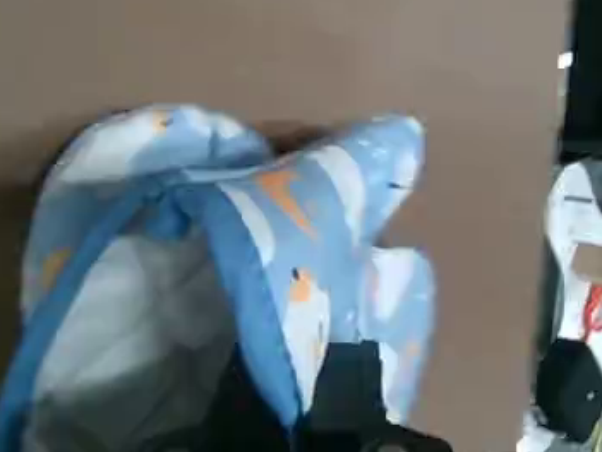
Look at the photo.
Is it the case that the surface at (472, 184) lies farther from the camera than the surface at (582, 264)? no
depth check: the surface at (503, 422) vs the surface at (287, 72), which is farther the surface at (503, 422)
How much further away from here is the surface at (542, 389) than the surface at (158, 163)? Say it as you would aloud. one hundred sixty centimetres
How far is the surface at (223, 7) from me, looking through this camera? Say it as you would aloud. twenty-seven centimetres
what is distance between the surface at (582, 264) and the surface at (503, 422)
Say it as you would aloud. one hundred fifty-seven centimetres
